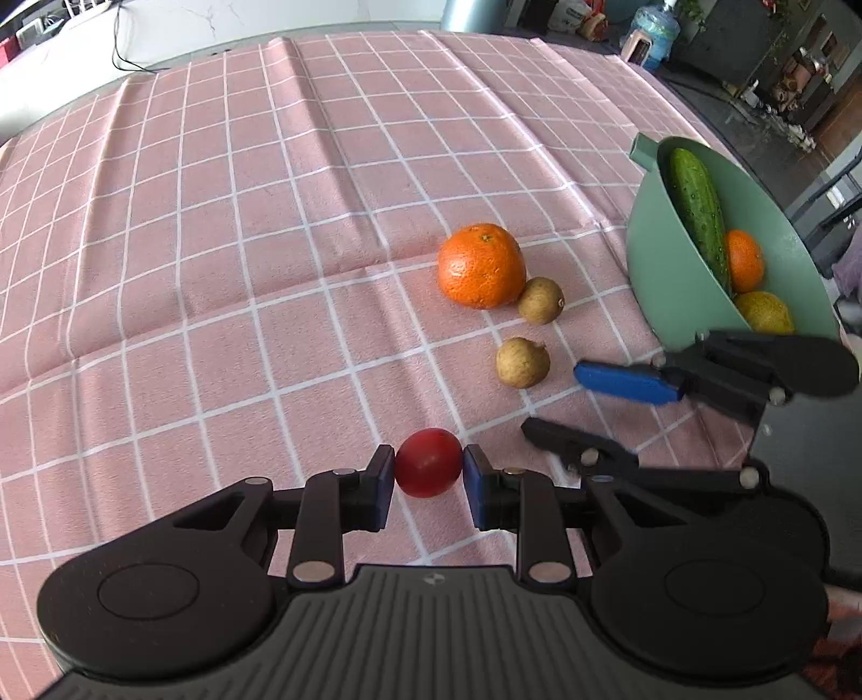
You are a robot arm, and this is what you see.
- Is the breadth of the small brown fruit at (522, 361) smaller than 5 centimetres? Write 1 for yes and 0 for no.
- 1
- Find the real distance, not the image one, between the small red fruit at (429, 455) and the small brown fruit at (522, 361). Give it in centimeters. A rough figure will do. Write numbers in words.
- Seven centimetres
- Along the viewing direction, how far away is the small brown fruit at (522, 361) in centimeters? A rough figure will do. Write numbers in words.
- Eighteen centimetres
